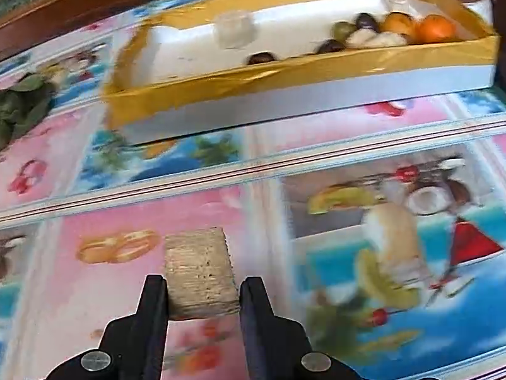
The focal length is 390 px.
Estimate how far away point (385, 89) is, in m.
0.236
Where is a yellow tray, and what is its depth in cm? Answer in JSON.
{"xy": [300, 76], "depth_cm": 23.2}
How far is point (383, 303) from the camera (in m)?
0.154
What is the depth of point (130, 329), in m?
0.091
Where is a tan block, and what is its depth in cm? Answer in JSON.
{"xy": [199, 279], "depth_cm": 11.6}
